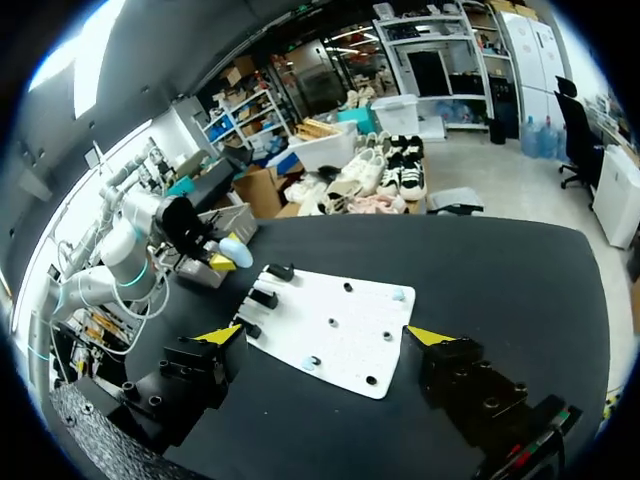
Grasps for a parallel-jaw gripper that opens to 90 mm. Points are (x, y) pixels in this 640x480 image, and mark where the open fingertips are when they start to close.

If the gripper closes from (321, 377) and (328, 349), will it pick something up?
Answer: No

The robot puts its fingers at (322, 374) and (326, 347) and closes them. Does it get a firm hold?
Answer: No

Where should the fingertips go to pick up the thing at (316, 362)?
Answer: [[310, 374], [319, 347]]

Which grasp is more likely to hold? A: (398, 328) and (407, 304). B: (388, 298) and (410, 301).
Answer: B

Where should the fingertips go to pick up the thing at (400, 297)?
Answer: [[386, 303], [412, 297]]

